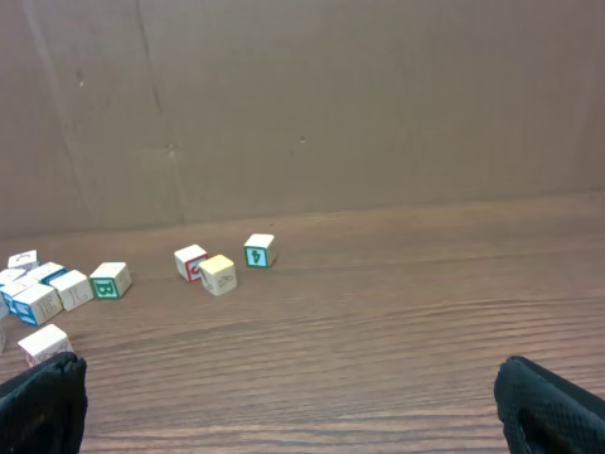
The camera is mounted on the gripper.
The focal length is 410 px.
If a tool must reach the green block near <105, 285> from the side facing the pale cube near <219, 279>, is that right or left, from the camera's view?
Right.
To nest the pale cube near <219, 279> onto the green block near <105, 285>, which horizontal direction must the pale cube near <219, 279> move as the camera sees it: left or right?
Left.
